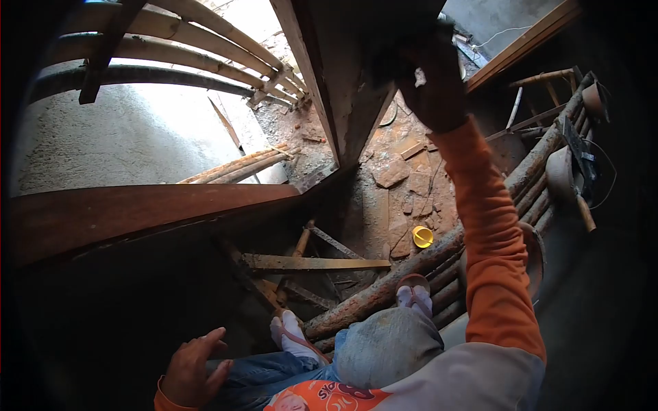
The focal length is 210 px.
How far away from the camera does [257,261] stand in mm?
620

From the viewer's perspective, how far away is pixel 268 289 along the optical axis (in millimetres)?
631

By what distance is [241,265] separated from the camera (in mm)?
587

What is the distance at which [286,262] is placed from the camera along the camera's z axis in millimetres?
721

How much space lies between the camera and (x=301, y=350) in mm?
457

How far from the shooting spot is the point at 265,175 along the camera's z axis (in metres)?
2.021

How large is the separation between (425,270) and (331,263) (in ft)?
1.736

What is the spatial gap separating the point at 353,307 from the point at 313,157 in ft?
5.537

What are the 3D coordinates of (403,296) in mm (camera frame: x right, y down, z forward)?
(176, 210, 466)

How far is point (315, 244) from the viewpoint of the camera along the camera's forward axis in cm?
156.0

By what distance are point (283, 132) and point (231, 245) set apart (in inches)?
65.70

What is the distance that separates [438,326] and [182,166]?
1397 mm

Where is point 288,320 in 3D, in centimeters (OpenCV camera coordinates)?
(-11.9, 29.7, 50.9)

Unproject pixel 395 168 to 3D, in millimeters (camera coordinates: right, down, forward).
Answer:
(603, -407, 1923)

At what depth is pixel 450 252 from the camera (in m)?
0.473

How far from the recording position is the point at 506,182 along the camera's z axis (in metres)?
0.458

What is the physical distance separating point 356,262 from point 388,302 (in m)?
0.649
